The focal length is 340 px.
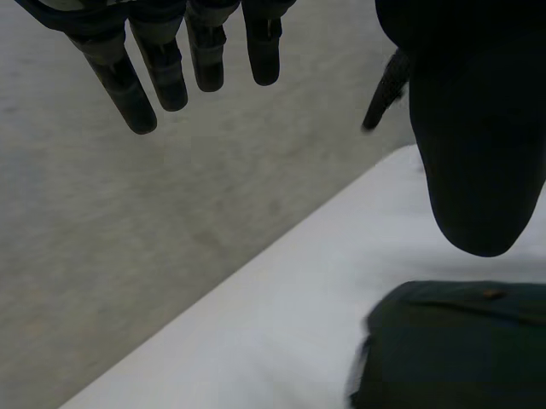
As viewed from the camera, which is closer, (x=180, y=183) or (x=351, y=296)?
(x=351, y=296)

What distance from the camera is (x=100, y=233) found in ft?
2.082

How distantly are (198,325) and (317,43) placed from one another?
0.729m

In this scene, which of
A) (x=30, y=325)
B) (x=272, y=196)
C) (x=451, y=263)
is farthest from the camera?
(x=272, y=196)

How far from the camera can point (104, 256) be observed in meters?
0.639

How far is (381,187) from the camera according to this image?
784 mm

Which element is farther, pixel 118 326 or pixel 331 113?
pixel 331 113

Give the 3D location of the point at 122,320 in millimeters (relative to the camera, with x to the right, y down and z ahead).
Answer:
(-298, 224, 656)

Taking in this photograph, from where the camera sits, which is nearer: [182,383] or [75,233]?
[182,383]

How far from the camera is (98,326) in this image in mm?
636

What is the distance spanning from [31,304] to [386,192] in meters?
0.722

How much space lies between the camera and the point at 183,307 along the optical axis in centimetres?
71.1

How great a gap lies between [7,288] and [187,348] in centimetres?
32.6

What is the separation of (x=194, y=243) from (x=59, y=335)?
0.296m

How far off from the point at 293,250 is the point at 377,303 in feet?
0.945

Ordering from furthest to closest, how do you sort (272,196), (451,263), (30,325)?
(272,196) → (30,325) → (451,263)

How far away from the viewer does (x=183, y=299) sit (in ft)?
2.335

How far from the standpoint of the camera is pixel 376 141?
0.963 meters

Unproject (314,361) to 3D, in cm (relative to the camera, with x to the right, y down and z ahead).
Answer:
(4.9, 18.7, 40.2)

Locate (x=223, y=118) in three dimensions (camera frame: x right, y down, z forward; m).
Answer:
(-0.113, -0.197, 0.745)

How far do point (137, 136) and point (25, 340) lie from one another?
1.370 feet

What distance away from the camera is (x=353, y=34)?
91.4 centimetres

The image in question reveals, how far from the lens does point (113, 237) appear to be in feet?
2.121
